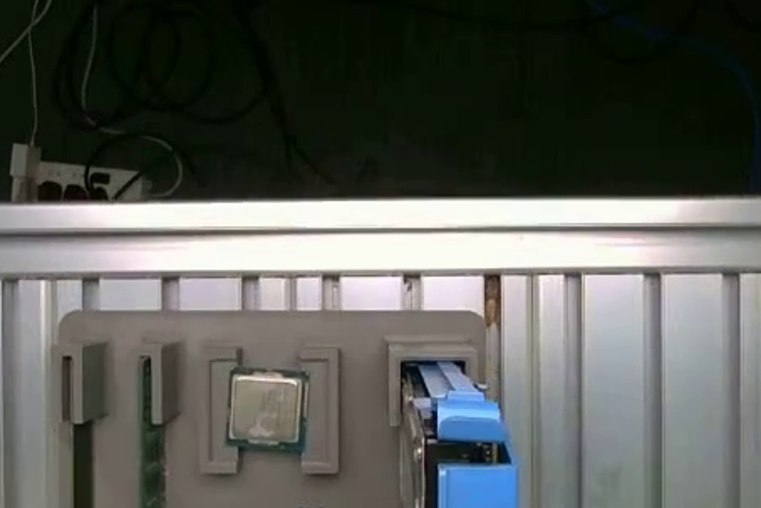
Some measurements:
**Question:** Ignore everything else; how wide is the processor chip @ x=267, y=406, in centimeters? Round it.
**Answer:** 4cm

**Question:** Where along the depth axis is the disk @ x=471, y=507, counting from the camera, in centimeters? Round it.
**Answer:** 17cm

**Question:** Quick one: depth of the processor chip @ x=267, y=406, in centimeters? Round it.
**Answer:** 31cm

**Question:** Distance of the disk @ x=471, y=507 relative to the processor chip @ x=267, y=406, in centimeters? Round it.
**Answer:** 16cm

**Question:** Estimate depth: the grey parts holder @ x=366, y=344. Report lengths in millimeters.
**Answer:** 320mm

